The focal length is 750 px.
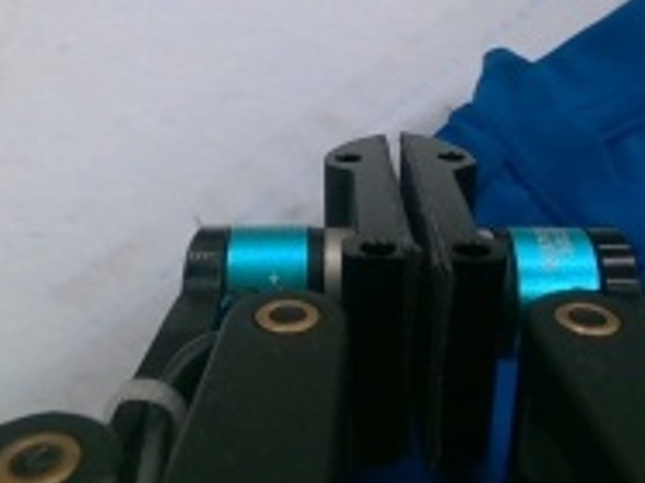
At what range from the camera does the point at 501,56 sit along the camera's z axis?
16.8cm

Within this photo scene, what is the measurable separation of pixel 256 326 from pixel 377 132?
91 millimetres

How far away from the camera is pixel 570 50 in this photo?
0.176 m

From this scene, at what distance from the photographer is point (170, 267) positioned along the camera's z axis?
5.42 inches

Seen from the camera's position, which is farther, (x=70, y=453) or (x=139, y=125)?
(x=139, y=125)

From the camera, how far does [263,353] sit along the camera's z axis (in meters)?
0.071

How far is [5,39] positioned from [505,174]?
0.362 ft

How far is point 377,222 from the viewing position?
0.094 m

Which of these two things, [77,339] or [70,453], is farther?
[77,339]

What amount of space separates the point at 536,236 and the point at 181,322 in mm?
44

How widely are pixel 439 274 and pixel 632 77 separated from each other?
11.2cm

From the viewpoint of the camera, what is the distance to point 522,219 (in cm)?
15.3

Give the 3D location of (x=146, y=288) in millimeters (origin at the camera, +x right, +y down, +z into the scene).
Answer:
(-31, 8, 135)

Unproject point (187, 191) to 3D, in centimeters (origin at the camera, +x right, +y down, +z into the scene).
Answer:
(-2.6, -1.0, 14.6)

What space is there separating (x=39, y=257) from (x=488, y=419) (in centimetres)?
8.5

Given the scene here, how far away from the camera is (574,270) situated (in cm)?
8.9

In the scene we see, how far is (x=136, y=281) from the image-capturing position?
135mm

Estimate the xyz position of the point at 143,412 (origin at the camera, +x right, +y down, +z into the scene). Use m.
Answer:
(-0.017, 0.016, 0.071)

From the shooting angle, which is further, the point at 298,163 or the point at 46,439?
the point at 298,163

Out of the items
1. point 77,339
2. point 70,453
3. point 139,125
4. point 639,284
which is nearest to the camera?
point 70,453

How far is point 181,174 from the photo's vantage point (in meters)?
0.147

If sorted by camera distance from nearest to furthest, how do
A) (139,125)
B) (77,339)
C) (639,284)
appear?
(639,284), (77,339), (139,125)

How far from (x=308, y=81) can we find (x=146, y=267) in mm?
56
